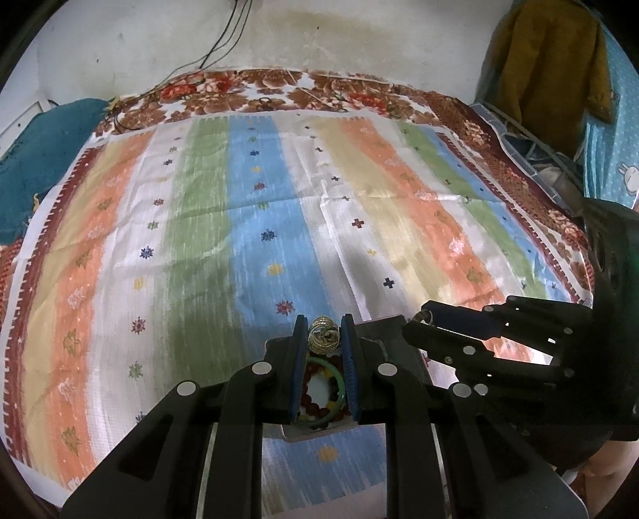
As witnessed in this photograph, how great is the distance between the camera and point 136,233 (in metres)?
0.302

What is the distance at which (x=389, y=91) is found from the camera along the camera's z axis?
813 millimetres

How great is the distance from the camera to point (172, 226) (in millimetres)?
327

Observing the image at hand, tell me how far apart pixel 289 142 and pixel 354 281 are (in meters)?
0.368

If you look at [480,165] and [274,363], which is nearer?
[274,363]

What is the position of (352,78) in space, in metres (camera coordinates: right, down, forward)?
(0.114, -0.738, 0.774)

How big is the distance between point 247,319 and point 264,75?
2.823ft

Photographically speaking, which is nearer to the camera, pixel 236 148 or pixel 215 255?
pixel 215 255

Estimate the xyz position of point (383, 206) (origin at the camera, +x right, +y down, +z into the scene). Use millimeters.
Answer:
(107, -102, 421)

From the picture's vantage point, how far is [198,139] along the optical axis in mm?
468

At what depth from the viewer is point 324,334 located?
11.8 cm

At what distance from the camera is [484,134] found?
84.6 cm

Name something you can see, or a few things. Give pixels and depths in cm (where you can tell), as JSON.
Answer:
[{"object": "mustard garment", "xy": [546, 59]}, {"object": "open metal tin", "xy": [294, 437]}, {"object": "striped cloth", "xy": [248, 247], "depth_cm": 33.1}, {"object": "floral blanket", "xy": [280, 92], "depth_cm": 66.8}, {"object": "green bangle", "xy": [340, 384]}, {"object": "gold filigree ring", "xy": [322, 337]}]

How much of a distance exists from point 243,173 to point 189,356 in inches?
13.20

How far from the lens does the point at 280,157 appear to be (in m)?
0.467

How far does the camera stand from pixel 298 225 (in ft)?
1.195

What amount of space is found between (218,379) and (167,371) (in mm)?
59

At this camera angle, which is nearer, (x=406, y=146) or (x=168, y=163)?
(x=168, y=163)
